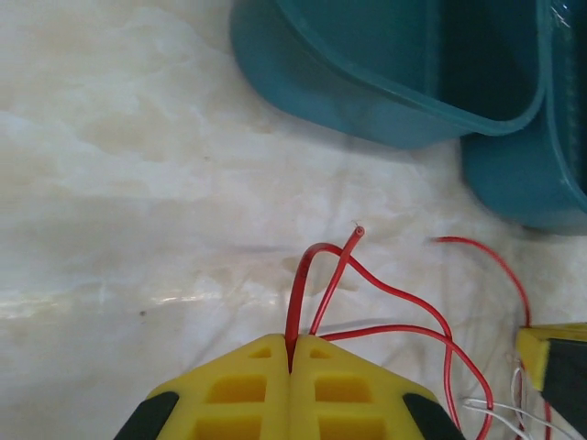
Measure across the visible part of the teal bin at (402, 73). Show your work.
Physical size ≈ 15.1 cm
Opposite edges: (244, 74), (540, 74)
Apparent size = 540 - 244 = 296 px
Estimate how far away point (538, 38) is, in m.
0.186
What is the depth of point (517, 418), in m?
0.236
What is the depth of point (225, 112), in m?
0.176
